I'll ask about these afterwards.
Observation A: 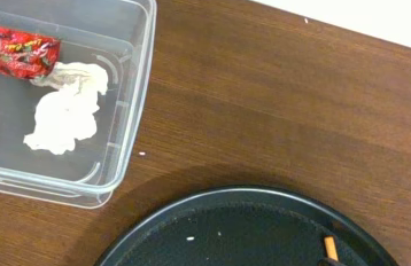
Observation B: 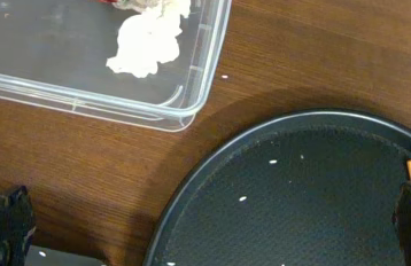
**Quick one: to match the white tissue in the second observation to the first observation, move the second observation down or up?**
down

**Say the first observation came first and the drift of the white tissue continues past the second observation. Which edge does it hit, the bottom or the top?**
the top

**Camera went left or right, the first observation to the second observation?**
left

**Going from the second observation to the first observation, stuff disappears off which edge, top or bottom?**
bottom

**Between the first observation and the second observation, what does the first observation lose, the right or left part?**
left

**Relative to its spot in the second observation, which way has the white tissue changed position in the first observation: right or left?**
left

